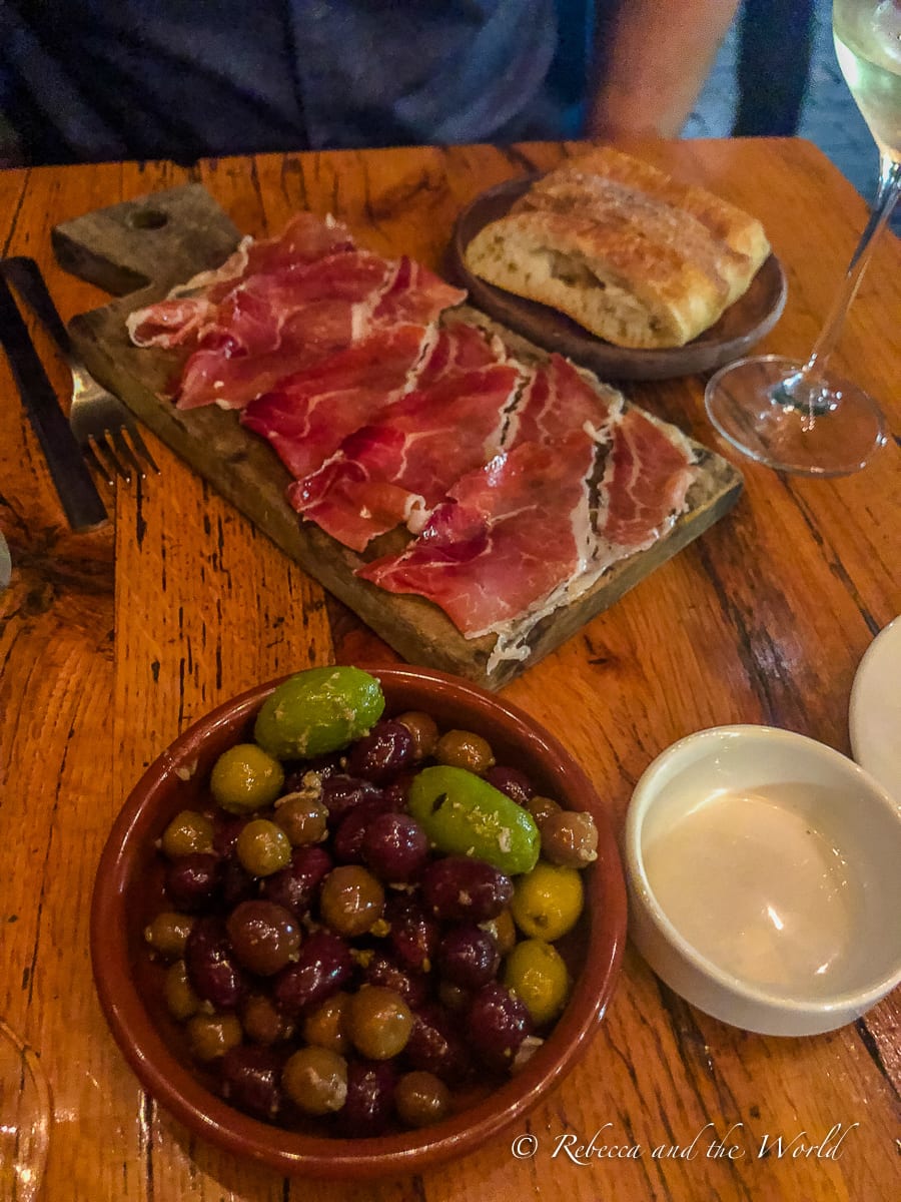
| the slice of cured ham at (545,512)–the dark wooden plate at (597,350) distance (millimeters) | 110 |
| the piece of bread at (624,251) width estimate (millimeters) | 83 |
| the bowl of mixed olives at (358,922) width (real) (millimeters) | 149 |
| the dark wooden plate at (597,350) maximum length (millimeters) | 141 |
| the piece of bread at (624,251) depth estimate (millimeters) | 556 |
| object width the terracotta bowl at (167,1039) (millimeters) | 146 |
